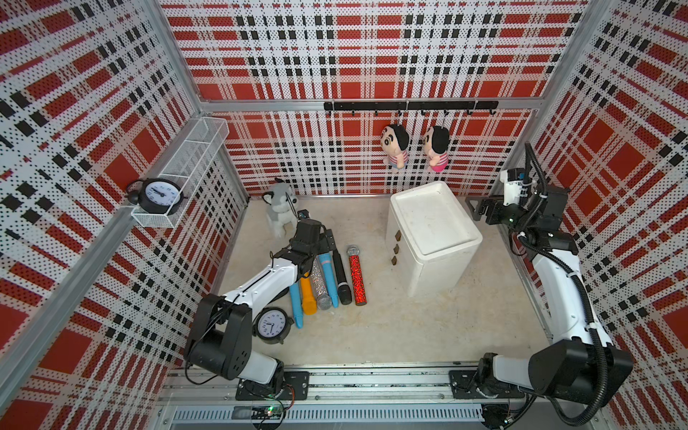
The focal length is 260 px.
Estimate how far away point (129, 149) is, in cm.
65.3
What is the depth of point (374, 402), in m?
0.728
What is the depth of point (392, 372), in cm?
78.4
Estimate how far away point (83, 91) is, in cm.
54.6
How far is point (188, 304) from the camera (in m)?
0.866
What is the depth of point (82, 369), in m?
0.538
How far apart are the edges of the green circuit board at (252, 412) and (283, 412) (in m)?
0.107
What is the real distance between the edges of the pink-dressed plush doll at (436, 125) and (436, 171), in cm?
17.0
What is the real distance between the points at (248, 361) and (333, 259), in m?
0.547
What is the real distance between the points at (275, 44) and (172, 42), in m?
0.292
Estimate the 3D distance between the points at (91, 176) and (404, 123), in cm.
91.1
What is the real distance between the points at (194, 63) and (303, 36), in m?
0.362
